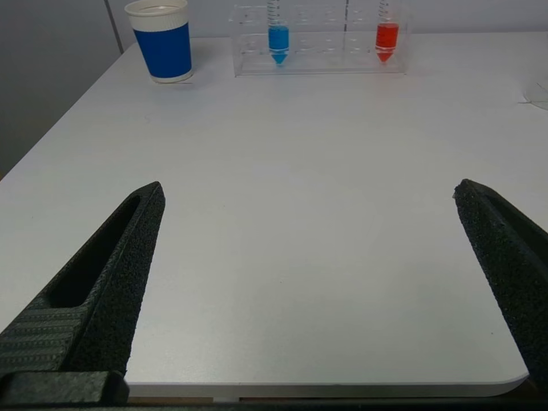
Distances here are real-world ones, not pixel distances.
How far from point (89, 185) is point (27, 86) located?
2.115 ft

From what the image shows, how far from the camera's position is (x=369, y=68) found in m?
0.52

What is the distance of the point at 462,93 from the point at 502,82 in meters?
0.07

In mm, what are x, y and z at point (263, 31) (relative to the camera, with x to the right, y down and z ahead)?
(-16, -273, 576)

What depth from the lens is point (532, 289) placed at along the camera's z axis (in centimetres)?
8.1

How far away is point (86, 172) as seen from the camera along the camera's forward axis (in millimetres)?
372

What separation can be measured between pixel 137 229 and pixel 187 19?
1.502 feet

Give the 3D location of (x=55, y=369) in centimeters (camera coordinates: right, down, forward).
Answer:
(-3.7, 2.8, 6.3)

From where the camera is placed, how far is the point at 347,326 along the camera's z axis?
0.23 meters

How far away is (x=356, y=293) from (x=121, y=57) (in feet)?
1.84

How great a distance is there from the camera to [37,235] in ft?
1.02

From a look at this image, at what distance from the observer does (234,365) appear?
22.0cm

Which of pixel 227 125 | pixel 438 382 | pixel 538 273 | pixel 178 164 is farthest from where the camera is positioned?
pixel 227 125

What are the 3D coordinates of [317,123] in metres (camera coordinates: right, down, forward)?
(0.050, -0.094, 0.422)

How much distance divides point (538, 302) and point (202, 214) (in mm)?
269

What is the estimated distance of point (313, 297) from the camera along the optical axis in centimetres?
25.1

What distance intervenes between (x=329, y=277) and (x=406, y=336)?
0.06 m

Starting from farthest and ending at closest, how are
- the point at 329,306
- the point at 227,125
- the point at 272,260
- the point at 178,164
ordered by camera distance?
the point at 227,125 > the point at 178,164 > the point at 272,260 > the point at 329,306

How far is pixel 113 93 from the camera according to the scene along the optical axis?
50.7cm

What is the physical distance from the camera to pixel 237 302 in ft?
0.83

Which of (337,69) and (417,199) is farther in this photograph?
(337,69)

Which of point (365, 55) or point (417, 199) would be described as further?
point (365, 55)

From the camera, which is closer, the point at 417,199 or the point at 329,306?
the point at 329,306
